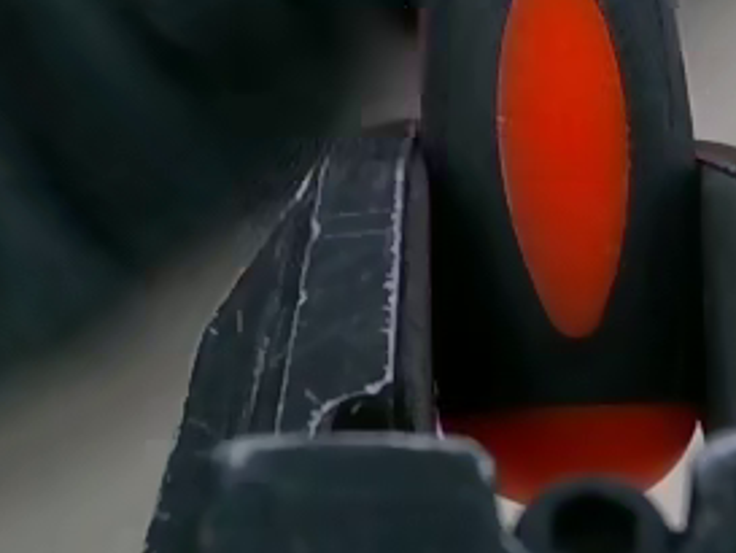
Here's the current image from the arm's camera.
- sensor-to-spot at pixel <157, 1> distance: 21.2 cm.
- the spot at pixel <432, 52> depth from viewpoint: 9.5 cm.
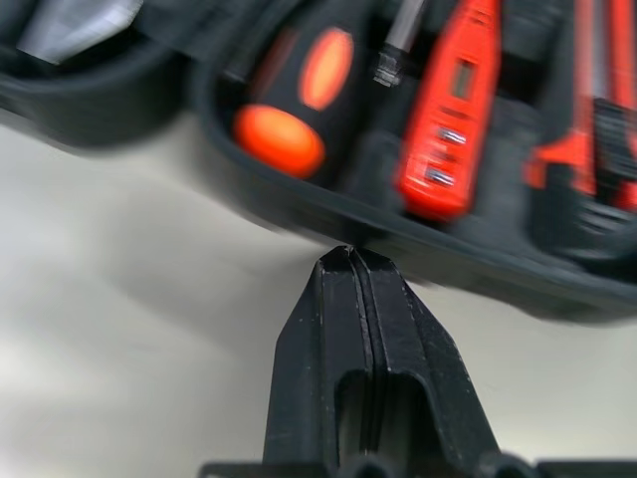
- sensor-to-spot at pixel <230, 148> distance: 8.8 cm.
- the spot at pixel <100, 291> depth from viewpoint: 9.7 cm.
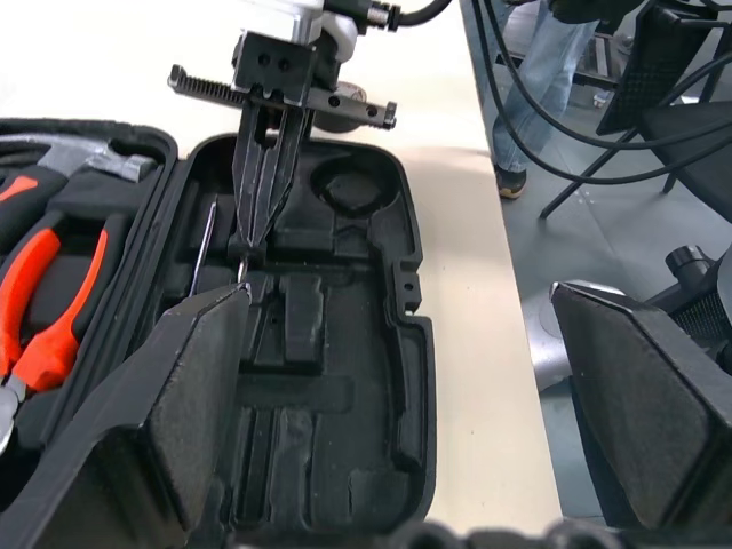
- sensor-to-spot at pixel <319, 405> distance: 21.3 cm.
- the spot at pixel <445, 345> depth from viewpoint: 24.9 cm.
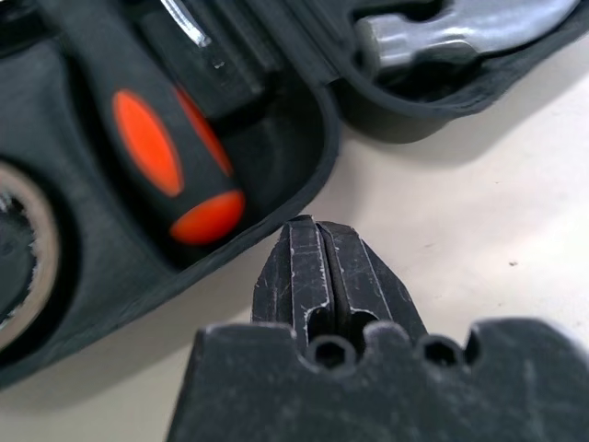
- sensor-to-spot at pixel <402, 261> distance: 12.6 cm.
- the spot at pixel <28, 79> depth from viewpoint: 10.8 cm.
